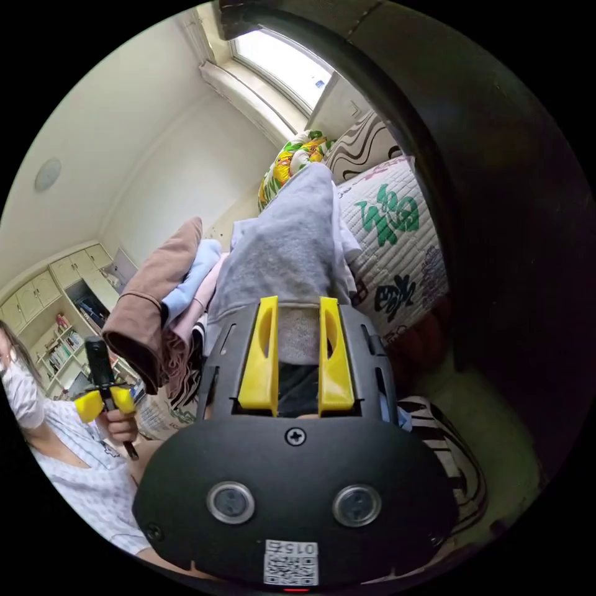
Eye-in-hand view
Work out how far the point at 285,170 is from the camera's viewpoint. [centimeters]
about 105.2 cm
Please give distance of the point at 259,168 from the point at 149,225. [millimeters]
about 2257 mm
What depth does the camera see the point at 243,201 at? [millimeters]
about 2432 mm
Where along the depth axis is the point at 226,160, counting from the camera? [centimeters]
about 209.3 cm
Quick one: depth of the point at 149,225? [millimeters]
about 2333 mm
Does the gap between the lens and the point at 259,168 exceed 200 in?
no
